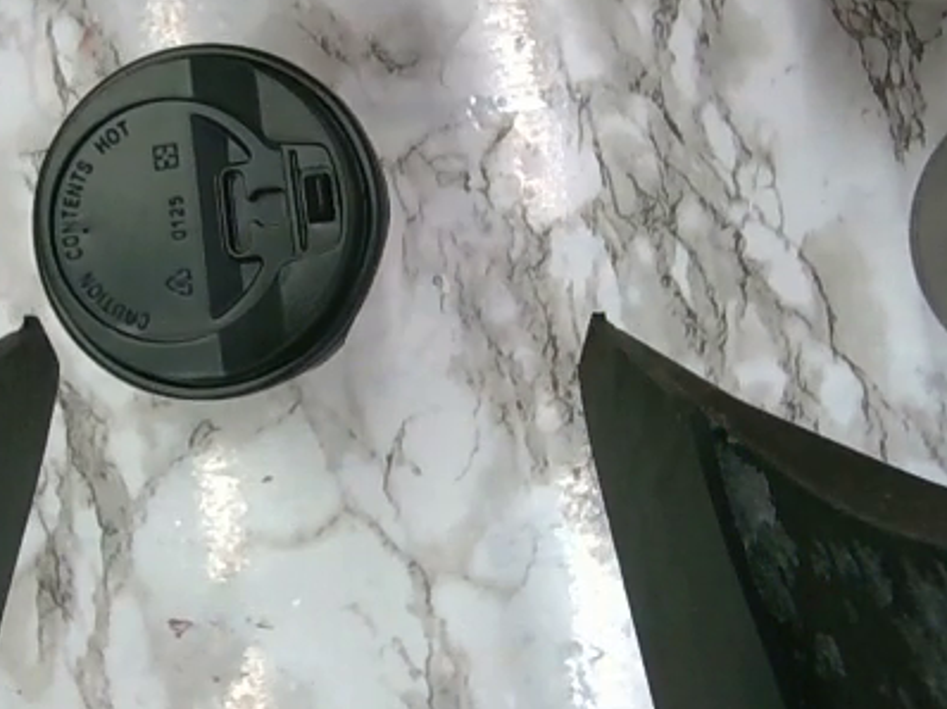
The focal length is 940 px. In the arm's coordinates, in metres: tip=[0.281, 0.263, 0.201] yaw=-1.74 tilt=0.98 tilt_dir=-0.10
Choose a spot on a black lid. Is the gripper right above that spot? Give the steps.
Black lid: pixel (210, 205)
Spot straight below the gripper: (389, 342)
Offset right in the picture: about -0.034 m
Offset up in the picture: about 0.035 m
Picture right, in the arm's axes = (cos(yaw), sin(yaw)) = (cos(-1.74), sin(-1.74)) = (-0.168, -0.986)
Picture up, in the arm's axes = (-sin(yaw), cos(yaw)) = (0.986, -0.168)
Move = offset right * picture right + offset up * picture up = -0.034 * (-0.168, -0.986) + 0.035 * (0.986, -0.168) = (0.040, 0.028) m
New position = tip + move = (0.281, 0.263) + (0.040, 0.028) = (0.321, 0.291) m
Length of the move = sqrt(0.040^2 + 0.028^2) = 0.049 m
Lined up (within 0.02 m)? 0.049 >= 0.02, so no
